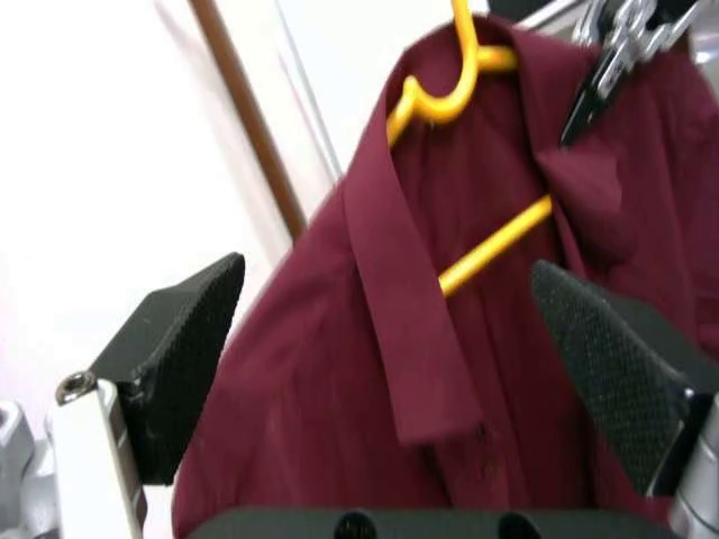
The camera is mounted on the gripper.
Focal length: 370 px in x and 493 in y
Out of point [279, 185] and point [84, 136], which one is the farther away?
point [279, 185]
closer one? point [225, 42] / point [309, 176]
point [225, 42]
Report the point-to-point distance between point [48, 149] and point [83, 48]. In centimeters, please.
17.8
